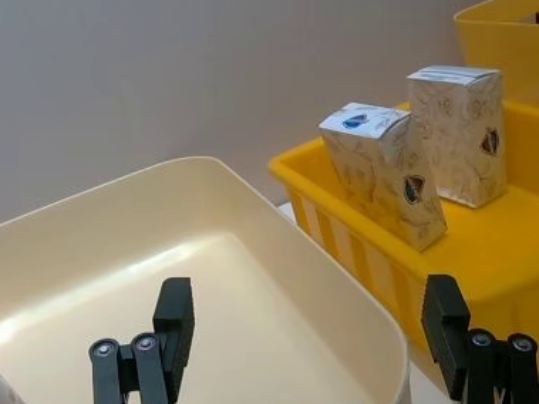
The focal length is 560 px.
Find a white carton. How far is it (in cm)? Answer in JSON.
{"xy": [381, 165], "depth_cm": 35.4}
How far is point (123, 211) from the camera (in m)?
0.47
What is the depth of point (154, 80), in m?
0.46
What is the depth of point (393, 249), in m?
0.29
